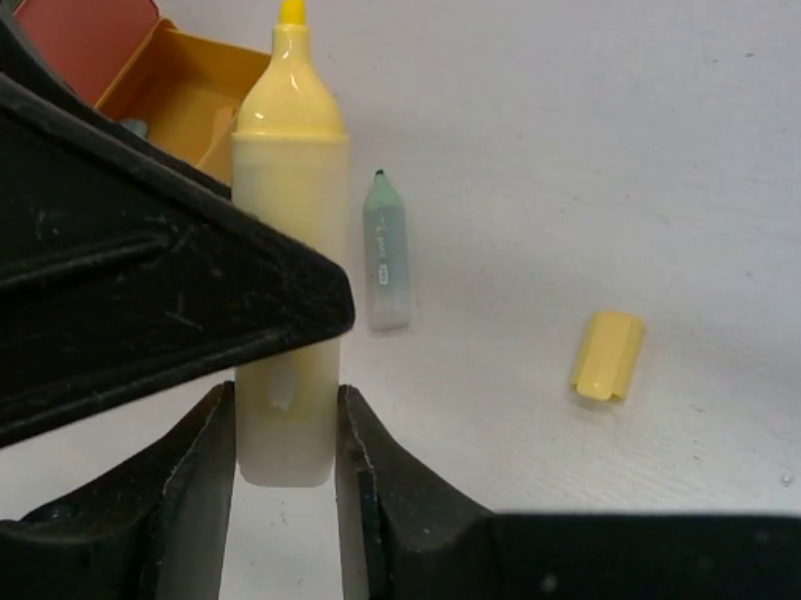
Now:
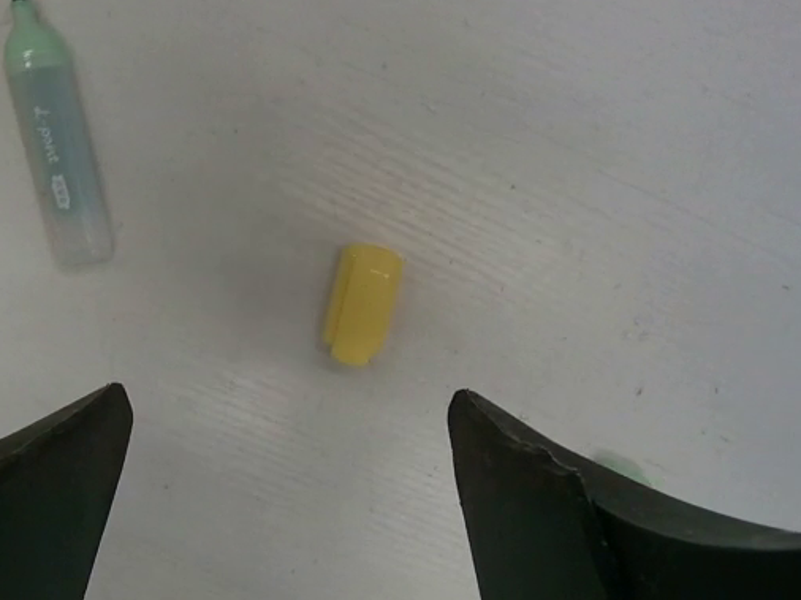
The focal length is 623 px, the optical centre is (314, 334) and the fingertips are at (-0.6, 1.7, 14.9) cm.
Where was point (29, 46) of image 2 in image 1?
[380, 197]
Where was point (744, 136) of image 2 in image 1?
out of view
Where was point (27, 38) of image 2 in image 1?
[380, 193]
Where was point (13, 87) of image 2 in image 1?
[366, 217]
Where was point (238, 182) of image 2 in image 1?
[509, 277]
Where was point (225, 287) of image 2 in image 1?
[492, 349]
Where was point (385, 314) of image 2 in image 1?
[626, 361]
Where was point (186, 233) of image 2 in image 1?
[465, 310]
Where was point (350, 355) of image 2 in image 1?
[594, 391]
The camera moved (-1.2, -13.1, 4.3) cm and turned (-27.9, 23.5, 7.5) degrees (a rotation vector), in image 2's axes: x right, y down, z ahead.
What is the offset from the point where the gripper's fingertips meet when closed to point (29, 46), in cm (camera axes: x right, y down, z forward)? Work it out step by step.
Match in image 1: (380, 197)
Lens distortion: small
Corrected for the turn = (380, 197) rotated by (27.9, -23.5, -7.5) degrees = (42, -211)
Disparity in y = -211 − 46 = -257 px
Pixels from centre = -211 − 334 = -545 px
Depth = (focal length × move down − pixels from centre × move ahead) ÷ disparity = (623 × (-13.1) − (-545) × 4.3) ÷ (-257) = (-8161.3 − (-2343.5)) ÷ (-257) = -5817.8 ÷ (-257) = 22.6 cm
Right of the camera ≈ -10.5 cm
Down from the camera ≈ -10.6 cm
Offset = (right, down, depth) − fingertips = (-10.5, -10.6, 22.6) − (-0.6, 1.7, 14.9) = (-9.9, -12.3, 7.7) cm
Between the fingers? no
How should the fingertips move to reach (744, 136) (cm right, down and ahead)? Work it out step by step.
Match in image 1: out of view, so can't triangulate
Depth ≈ 23.4 cm
Right of the camera ≈ 16.4 cm
Down from the camera ≈ -7.5 cm
Offset = (right, down, depth) − fingertips = (16.4, -7.5, 23.4) − (-0.6, 1.7, 14.9) = (17.0, -9.2, 8.5) cm
Between the fingers? no
